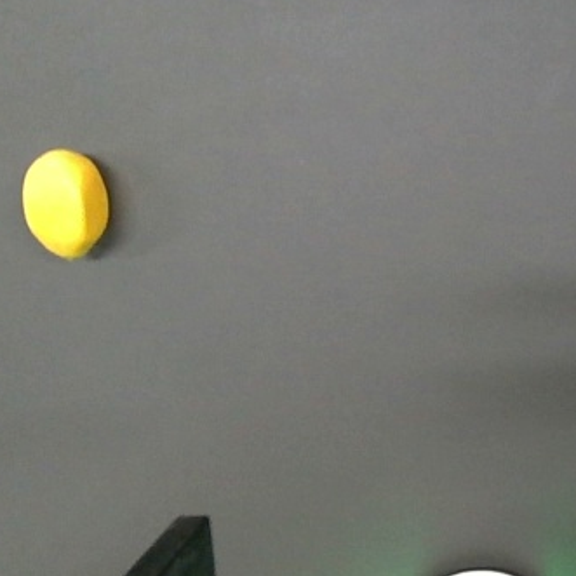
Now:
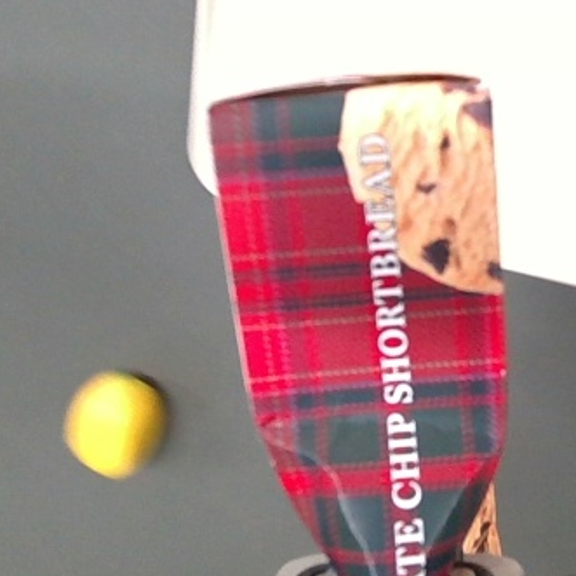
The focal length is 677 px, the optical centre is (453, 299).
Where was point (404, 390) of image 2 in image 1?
out of view
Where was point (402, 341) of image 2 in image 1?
out of view
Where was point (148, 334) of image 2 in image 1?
[113, 108]
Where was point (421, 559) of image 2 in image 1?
moved
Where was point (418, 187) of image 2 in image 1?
out of view
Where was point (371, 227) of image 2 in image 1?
out of view
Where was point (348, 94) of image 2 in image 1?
out of view
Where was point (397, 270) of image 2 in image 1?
out of view
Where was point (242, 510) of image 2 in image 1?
[257, 258]
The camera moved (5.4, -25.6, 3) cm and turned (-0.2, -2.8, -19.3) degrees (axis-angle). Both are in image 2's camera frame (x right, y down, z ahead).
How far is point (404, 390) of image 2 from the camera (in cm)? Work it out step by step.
Same point in image 1: out of view, so can't triangulate
Depth ≈ 9.9 cm
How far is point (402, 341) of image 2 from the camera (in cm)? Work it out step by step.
Same point in image 1: out of view, so can't triangulate
Depth ≈ 9.8 cm
